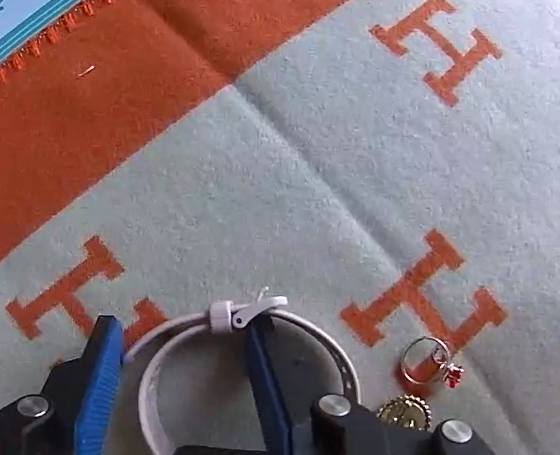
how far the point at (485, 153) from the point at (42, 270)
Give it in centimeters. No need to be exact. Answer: 17cm
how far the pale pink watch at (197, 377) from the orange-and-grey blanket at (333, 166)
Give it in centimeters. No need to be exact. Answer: 8cm
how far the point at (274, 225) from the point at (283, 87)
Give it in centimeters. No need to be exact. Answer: 5cm
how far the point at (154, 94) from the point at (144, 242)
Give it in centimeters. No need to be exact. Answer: 6cm
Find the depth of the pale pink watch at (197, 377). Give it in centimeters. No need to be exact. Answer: 13cm
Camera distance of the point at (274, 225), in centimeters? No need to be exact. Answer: 14cm
